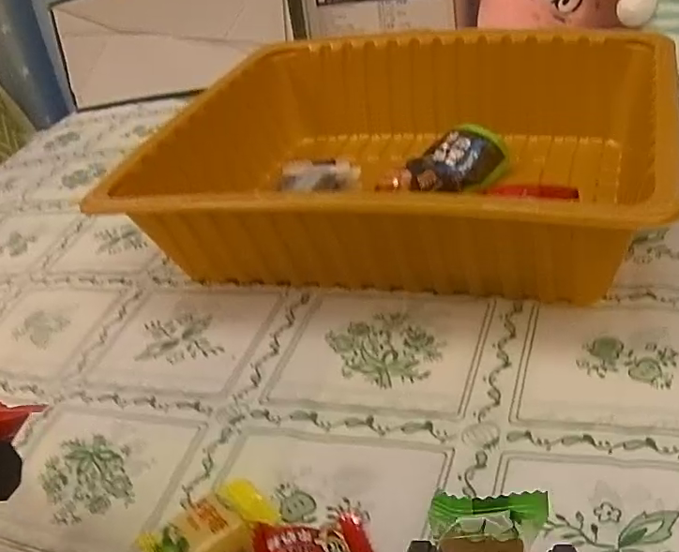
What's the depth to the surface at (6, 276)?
About 42.7 cm from the camera.
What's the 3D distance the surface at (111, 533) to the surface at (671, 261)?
Around 26.2 cm, point to point.
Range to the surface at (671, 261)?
The depth is 29.5 cm.
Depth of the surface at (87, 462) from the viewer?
The depth is 26.5 cm.
